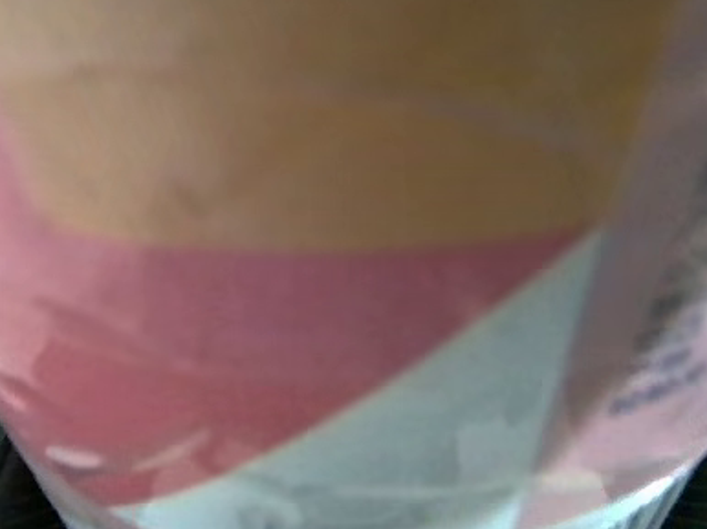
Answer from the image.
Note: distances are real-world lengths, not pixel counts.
Prompt: Length of the straight line joining the point at [198, 110] and the point at [513, 313]?
Response: Somewhere around 0.025 metres.

Prompt: What's the distance between the point at [391, 37] and the point at [317, 64]?
Response: Roughly 0.004 metres in a straight line.

Prompt: Please report the distance between the lens and the point at [403, 129].
Response: The depth is 0.041 metres.

